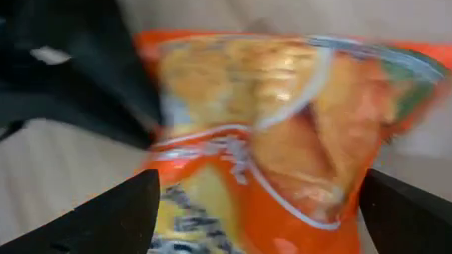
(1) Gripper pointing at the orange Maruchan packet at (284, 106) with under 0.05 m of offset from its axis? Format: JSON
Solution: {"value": true}
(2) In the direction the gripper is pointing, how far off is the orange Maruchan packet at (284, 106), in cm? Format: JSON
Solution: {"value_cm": 0.5}
